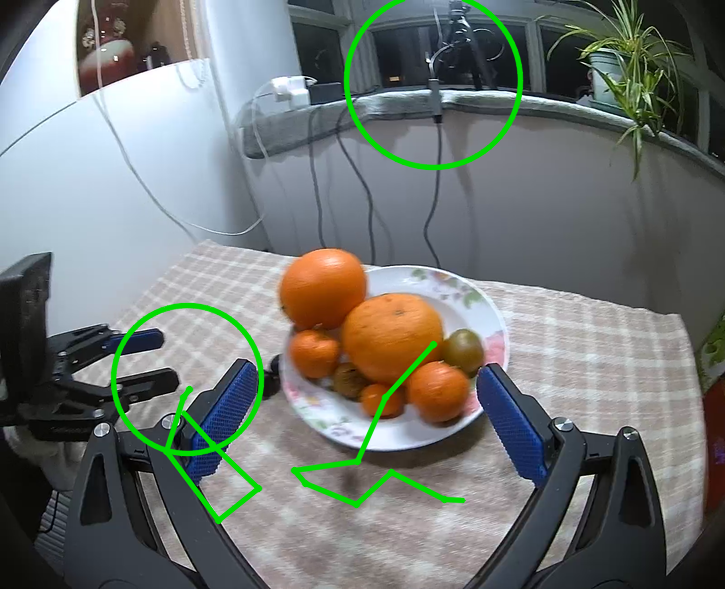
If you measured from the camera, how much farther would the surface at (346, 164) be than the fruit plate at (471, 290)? About 23.1 centimetres.
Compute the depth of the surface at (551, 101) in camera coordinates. About 25.3 centimetres.
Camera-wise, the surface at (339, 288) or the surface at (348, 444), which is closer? The surface at (348, 444).
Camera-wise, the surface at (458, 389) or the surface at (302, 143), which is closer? The surface at (458, 389).
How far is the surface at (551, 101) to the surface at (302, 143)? About 42.6 centimetres.
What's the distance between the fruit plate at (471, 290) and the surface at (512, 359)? About 7.2 centimetres.
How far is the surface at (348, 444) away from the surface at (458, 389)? About 7.4 centimetres.
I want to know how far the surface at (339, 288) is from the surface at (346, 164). About 34.3 centimetres.
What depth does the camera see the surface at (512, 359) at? About 21.0 centimetres.
